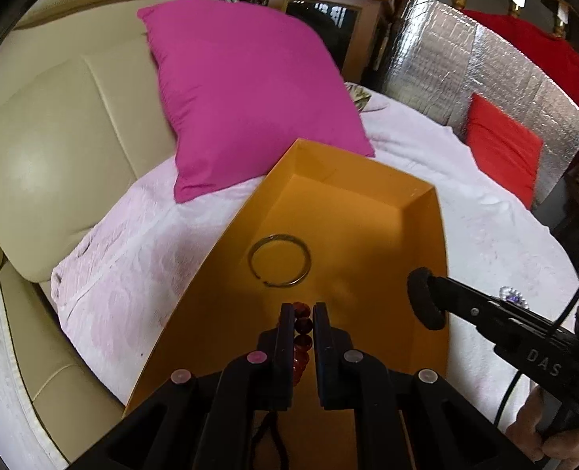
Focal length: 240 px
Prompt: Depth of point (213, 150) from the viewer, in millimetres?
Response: Seen from the camera, point (213, 150) lies at a depth of 275 millimetres.

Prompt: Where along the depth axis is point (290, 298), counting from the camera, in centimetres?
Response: The camera is separated from point (290, 298) by 22.2 centimetres.

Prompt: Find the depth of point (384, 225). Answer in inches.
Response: The estimated depth of point (384, 225) from the camera is 11.9 inches.

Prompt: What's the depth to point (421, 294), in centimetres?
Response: Point (421, 294) is at a depth of 12.1 centimetres.

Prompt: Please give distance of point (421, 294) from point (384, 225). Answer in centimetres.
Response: The distance from point (421, 294) to point (384, 225) is 19.5 centimetres.

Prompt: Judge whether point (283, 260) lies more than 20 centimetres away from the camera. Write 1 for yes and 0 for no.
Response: 1

